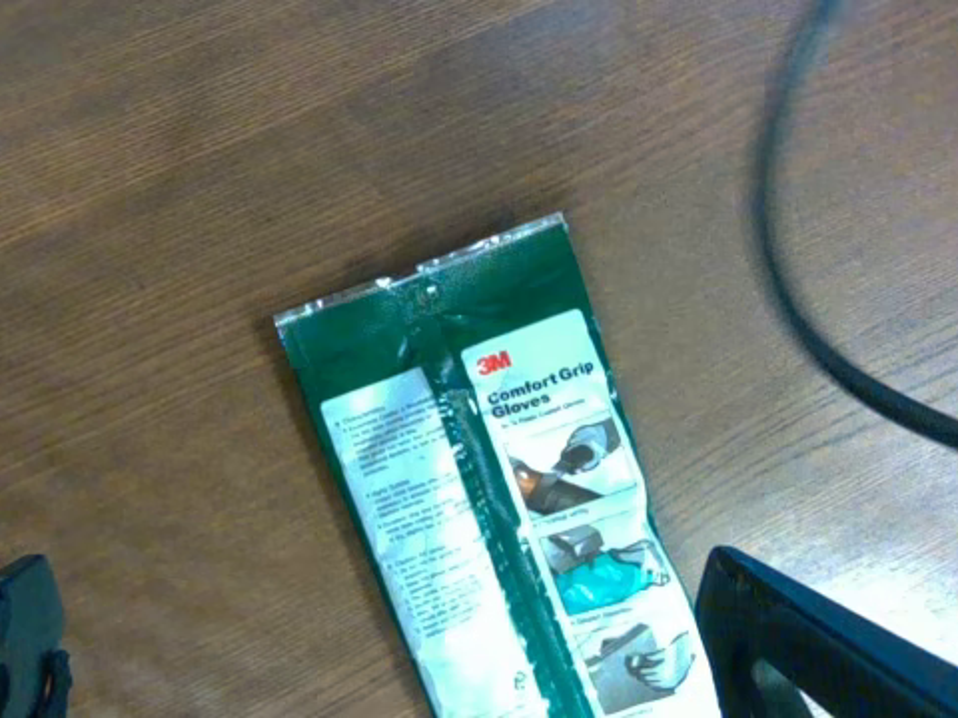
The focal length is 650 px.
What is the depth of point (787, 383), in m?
0.333
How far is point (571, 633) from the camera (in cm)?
30.2
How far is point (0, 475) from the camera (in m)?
0.302
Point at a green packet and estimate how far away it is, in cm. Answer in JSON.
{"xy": [450, 359], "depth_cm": 30.4}
